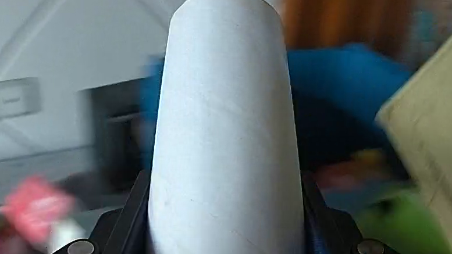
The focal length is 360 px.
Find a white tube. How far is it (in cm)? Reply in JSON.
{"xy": [225, 186], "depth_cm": 8.3}
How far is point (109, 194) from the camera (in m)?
0.630
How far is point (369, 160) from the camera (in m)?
0.500
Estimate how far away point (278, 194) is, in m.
0.086
